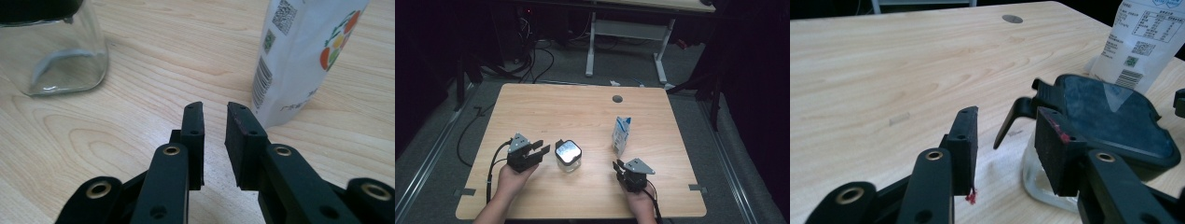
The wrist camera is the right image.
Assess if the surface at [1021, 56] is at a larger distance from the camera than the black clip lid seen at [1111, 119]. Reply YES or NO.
YES.
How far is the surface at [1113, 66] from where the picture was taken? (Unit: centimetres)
27.5 cm.
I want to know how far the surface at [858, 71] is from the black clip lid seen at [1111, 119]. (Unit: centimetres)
28.4 cm.
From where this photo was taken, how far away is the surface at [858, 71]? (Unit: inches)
10.2 in.
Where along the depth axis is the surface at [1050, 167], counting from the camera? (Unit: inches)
3.3 in.
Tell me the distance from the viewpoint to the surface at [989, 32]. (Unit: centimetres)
39.8 cm.
